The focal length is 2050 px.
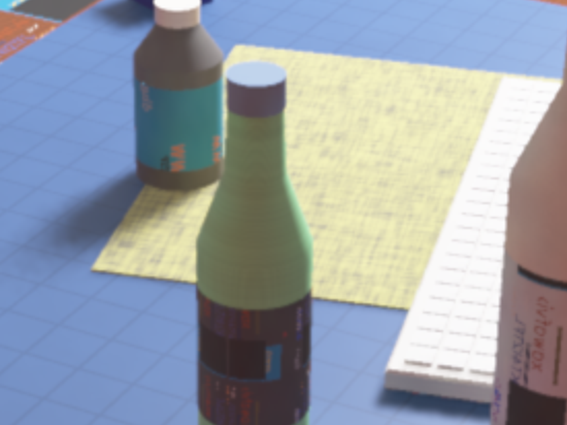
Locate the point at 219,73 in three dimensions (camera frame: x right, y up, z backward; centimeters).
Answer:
(-4.3, 9.3, -137.8)

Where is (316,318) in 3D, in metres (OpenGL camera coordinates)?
(0.020, -0.065, -1.252)

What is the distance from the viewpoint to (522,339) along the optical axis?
1.019 meters

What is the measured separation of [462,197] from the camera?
1.366 metres

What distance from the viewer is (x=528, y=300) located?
100.7 centimetres

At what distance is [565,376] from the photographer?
1.015m

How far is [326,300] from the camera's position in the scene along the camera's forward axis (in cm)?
127.1

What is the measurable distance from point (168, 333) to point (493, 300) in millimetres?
198

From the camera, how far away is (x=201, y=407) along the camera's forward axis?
1082mm

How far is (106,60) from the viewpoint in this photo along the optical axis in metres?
1.598

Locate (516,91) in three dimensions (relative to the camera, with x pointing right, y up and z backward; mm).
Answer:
(172, 89, -1512)

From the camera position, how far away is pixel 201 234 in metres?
1.041

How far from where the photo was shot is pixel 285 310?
1038mm

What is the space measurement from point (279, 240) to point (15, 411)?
0.223 meters
